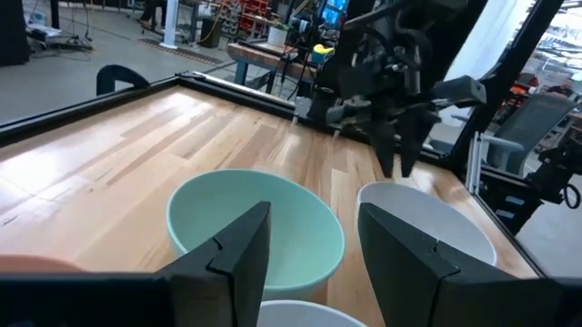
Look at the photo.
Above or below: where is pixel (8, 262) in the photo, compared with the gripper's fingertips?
Below

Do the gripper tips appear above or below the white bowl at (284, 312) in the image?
Above

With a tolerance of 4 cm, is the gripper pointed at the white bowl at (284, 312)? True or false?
False

